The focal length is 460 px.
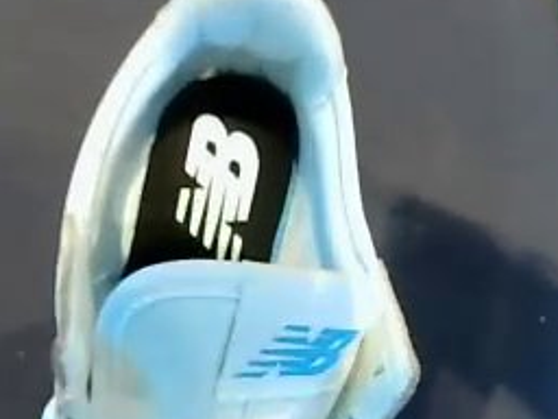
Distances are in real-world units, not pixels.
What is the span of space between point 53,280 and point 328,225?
0.130m

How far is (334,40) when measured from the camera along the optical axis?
4.88 inches

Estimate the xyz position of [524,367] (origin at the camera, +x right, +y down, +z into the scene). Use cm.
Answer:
(16.1, 8.9, 25.2)

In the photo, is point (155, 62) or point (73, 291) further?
point (155, 62)

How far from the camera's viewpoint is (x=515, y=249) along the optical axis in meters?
0.265

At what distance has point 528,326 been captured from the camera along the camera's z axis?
25.8 centimetres

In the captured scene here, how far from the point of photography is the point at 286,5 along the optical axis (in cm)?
11.5

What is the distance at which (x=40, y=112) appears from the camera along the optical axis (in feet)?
0.666

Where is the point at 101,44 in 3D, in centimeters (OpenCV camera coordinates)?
(-8.8, -9.1, 21.9)

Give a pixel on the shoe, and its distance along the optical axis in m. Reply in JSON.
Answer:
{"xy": [216, 243], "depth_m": 0.172}

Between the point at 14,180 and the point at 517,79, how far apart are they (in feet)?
1.080

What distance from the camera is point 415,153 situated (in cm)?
25.5

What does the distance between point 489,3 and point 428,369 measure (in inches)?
10.92

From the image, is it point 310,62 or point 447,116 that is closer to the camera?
point 310,62

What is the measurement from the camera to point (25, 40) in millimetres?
209

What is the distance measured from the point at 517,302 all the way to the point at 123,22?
0.914 feet

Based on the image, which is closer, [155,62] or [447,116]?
[155,62]

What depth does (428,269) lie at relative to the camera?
242mm
